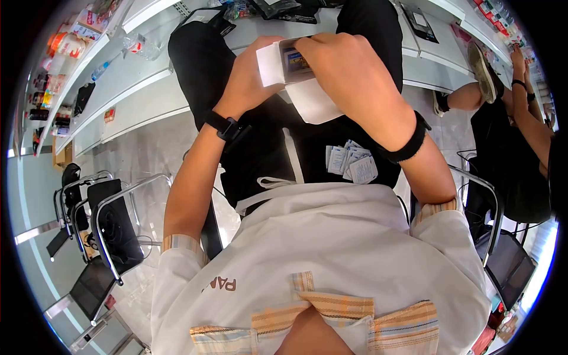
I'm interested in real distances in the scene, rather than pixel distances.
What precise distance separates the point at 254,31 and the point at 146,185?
1.283 m

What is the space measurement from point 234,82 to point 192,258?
0.270m

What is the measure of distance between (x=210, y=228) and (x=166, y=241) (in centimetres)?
10.9

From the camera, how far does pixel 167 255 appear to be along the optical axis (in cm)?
22.0

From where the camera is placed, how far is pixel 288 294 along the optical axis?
0.180 meters

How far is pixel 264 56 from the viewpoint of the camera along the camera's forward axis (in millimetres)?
152

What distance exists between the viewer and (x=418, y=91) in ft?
2.958

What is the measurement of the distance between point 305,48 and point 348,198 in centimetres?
24.4

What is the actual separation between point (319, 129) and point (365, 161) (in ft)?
0.336

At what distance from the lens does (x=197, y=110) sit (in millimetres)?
342

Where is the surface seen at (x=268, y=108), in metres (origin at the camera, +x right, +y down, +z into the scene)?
(-0.033, -0.130, 0.332)

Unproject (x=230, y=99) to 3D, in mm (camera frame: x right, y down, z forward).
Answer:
(-81, -113, 242)

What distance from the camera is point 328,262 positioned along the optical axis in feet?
0.672

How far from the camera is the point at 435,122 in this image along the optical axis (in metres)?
0.930

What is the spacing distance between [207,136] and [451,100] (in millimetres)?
1436

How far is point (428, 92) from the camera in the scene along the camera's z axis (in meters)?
0.897

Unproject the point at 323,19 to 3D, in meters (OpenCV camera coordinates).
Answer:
(0.128, -0.531, 0.438)

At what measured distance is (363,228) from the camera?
257 millimetres
